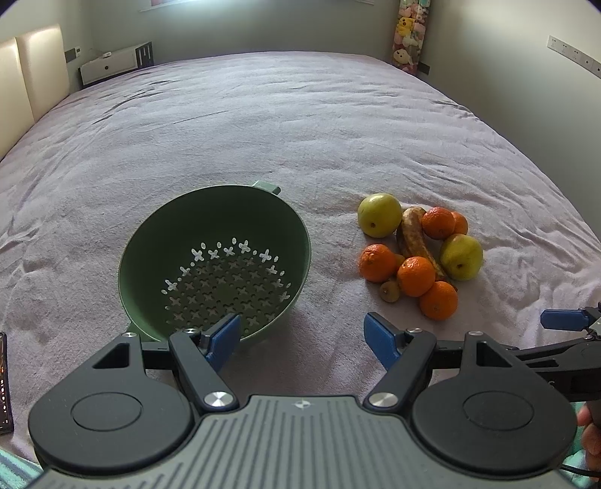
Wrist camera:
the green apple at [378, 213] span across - 62 mm
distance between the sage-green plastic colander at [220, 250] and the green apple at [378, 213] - 213 mm
